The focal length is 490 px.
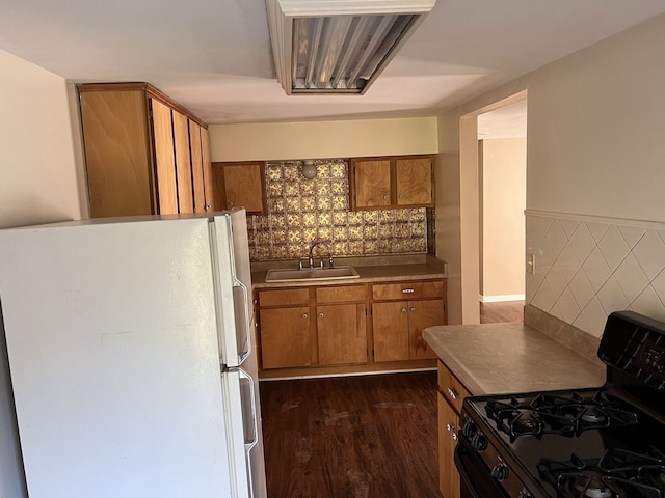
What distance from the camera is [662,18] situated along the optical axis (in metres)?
1.56

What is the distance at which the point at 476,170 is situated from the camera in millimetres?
3637

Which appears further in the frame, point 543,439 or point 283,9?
point 543,439

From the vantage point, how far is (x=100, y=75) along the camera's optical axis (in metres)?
2.09

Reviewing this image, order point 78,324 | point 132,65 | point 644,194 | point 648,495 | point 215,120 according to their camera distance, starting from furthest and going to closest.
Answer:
point 215,120 > point 132,65 > point 644,194 > point 78,324 > point 648,495

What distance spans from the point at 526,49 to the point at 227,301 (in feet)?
5.12

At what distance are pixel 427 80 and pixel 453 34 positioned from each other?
0.82m

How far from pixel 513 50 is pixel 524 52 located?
0.24ft

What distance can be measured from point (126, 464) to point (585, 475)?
1.24 m

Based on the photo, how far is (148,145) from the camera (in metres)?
2.26

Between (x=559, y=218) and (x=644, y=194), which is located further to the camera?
(x=559, y=218)

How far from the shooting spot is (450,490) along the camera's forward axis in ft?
7.33

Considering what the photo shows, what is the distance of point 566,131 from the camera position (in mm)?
2133

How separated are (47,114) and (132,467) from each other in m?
1.40

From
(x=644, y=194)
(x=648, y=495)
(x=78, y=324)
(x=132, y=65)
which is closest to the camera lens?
(x=648, y=495)

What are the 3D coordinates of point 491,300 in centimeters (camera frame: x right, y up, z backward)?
(205, -66, -627)

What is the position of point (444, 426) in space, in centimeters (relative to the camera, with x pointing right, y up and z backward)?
(52, -83, -228)

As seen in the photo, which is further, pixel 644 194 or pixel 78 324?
pixel 644 194

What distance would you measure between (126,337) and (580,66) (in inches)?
78.1

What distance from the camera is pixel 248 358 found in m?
1.88

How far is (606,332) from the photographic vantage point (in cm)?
170

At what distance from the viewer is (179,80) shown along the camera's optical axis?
7.47 ft

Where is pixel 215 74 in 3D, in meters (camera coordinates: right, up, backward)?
(-0.52, 0.78, -2.18)
